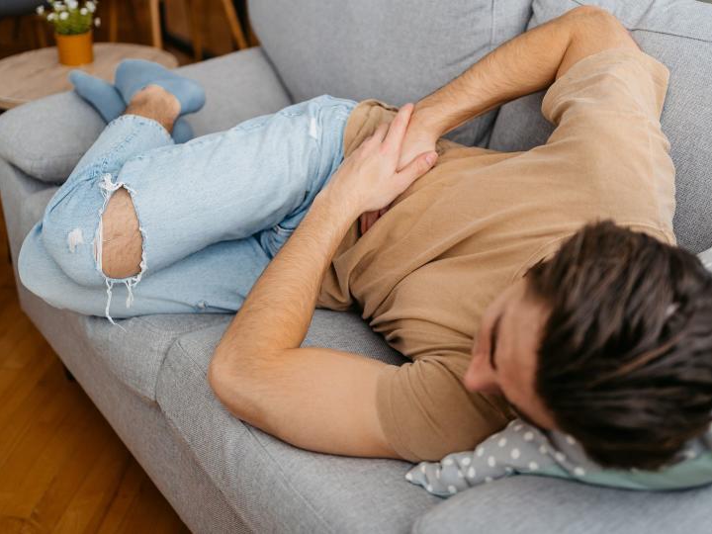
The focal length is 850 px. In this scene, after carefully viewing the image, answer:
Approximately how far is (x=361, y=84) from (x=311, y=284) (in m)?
0.66

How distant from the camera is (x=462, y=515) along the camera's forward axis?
861 mm

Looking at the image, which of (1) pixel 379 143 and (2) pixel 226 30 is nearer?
(1) pixel 379 143

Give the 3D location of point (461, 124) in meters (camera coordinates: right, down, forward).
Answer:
(0.18, -0.24, 1.45)

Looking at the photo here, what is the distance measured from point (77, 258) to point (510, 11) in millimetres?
863

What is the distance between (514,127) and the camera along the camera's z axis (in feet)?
4.91

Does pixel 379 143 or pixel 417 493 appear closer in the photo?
pixel 417 493

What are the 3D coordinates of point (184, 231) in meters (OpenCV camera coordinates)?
(-0.27, -0.05, 1.34)

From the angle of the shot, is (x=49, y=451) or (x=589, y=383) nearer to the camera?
(x=589, y=383)

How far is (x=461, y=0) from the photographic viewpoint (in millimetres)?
1550

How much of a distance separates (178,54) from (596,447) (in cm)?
343

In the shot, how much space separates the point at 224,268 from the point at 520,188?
53 centimetres

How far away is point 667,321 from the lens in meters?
0.78

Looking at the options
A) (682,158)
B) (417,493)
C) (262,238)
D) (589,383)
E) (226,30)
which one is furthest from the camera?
(226,30)

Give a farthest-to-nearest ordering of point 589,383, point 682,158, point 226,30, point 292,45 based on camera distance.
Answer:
point 226,30 > point 292,45 > point 682,158 > point 589,383

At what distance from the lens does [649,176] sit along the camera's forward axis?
111 centimetres

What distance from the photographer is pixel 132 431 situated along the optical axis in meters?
1.51

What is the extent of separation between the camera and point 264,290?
3.88 feet

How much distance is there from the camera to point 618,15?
1397 mm

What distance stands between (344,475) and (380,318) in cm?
30

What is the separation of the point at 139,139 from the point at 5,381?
78 cm

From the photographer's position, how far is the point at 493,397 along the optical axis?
1023mm

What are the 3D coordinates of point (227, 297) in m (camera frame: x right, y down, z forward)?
(-0.21, 0.05, 1.43)
